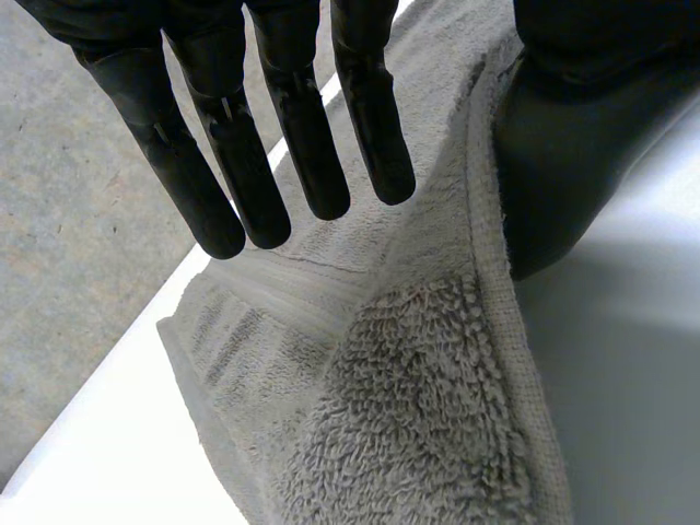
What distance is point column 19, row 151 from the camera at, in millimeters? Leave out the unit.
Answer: 543
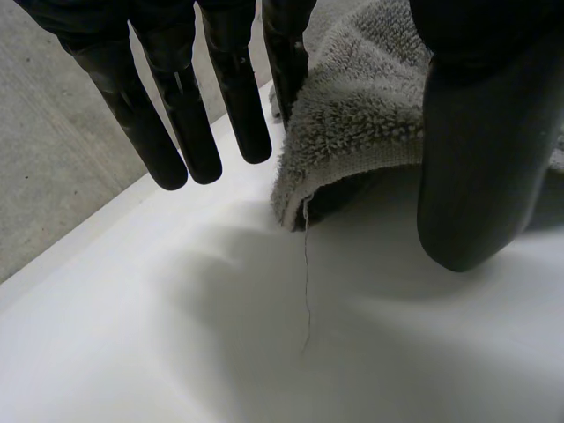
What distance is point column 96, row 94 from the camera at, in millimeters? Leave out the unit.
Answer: 492
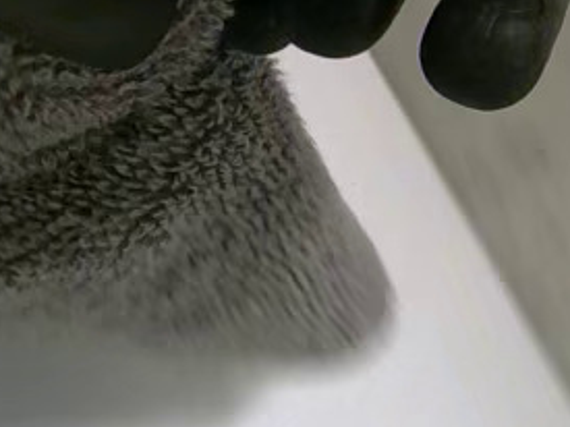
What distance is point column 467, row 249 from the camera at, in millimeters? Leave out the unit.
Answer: 627
